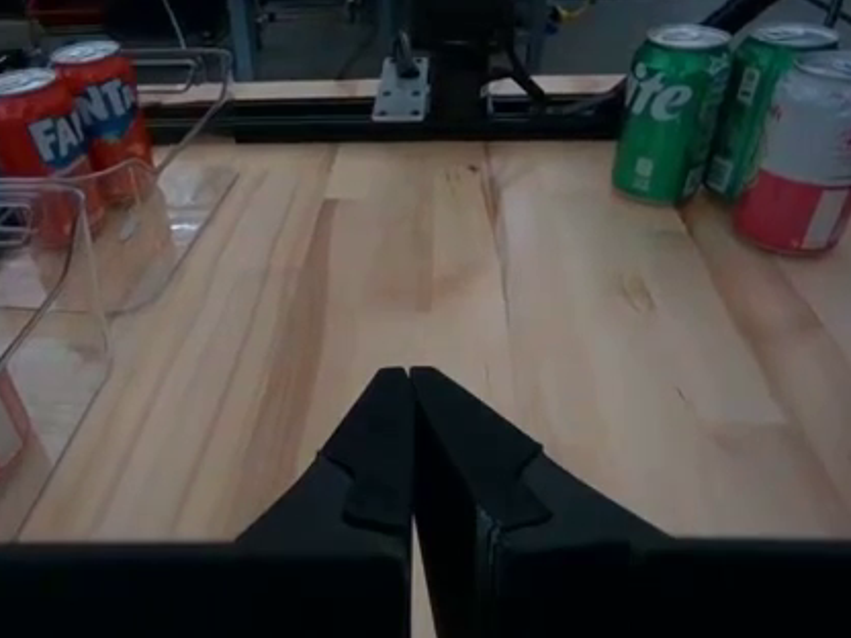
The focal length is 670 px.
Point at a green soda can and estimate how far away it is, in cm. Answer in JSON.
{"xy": [682, 60], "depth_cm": 45.5}
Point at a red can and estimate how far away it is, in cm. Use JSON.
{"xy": [27, 103], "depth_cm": 46.0}
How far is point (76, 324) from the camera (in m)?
0.438
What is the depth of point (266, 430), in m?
0.352
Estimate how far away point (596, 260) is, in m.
0.464
